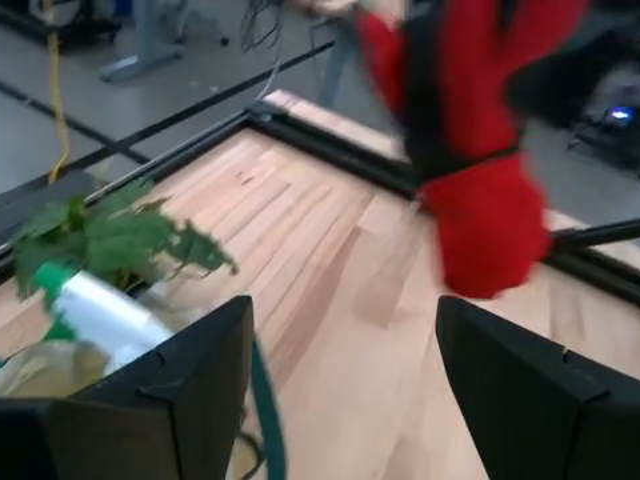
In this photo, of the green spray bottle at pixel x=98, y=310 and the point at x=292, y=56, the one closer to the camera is the green spray bottle at pixel x=98, y=310.
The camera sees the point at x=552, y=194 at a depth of 2856 mm.
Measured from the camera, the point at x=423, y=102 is 185 mm away.
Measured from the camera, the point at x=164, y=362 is 71 mm away.
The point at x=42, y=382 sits 203 mm from the camera.
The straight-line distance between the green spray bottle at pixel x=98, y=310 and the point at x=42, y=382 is 42 mm.
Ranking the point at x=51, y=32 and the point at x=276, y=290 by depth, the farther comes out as the point at x=51, y=32.
